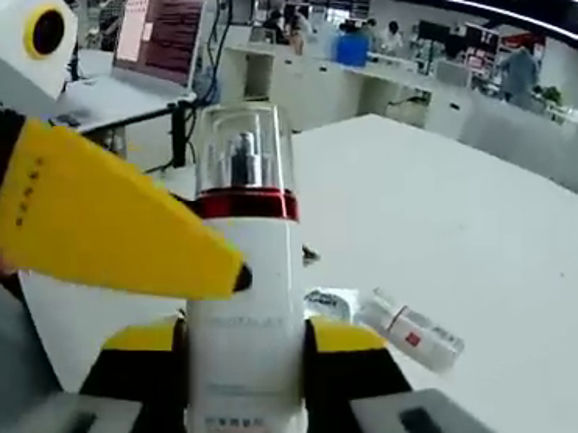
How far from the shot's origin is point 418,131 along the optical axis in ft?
3.392

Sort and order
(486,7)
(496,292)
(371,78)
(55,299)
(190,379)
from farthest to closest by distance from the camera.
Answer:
(486,7), (371,78), (496,292), (55,299), (190,379)

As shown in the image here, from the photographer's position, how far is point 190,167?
2.014ft

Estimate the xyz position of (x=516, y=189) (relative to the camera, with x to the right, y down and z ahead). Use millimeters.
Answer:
(605, -49, 712)

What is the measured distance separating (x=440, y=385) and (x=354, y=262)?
20.4 centimetres

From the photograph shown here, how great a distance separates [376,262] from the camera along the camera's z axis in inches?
17.14

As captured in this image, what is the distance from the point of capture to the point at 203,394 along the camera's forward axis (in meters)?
0.088

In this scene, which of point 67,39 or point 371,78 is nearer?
point 67,39

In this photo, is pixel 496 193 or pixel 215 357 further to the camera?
pixel 496 193

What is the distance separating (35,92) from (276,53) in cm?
301.0

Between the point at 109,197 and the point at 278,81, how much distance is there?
119.19 inches

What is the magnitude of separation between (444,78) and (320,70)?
4.340 feet

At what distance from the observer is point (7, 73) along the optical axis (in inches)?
3.47

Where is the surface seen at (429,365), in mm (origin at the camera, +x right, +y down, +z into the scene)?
(147, 156, 292)

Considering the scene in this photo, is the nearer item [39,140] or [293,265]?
[39,140]

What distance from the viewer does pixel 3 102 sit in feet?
0.309

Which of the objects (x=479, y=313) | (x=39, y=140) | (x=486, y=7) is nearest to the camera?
(x=39, y=140)

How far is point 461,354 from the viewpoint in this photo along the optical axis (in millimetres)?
305

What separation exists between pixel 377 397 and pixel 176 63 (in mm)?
622

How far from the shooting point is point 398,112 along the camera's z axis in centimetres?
400.1

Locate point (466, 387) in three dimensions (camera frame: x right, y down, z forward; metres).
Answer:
(0.186, 0.180, 0.268)

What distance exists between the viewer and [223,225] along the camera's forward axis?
0.103m

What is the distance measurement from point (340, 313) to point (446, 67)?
322.8 centimetres
